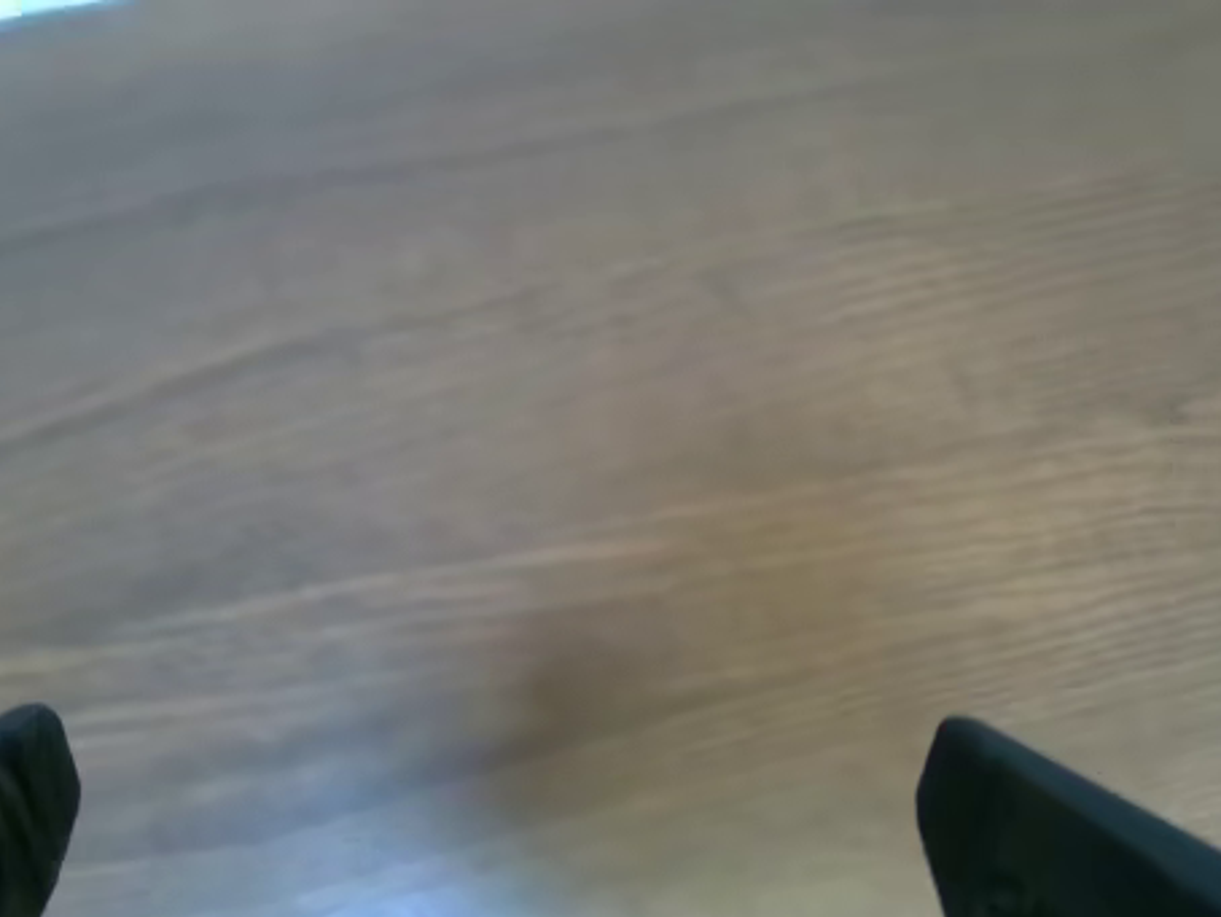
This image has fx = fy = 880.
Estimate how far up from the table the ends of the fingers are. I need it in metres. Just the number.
0.231
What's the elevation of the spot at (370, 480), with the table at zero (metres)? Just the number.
0.000
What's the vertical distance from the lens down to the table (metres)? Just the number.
0.334
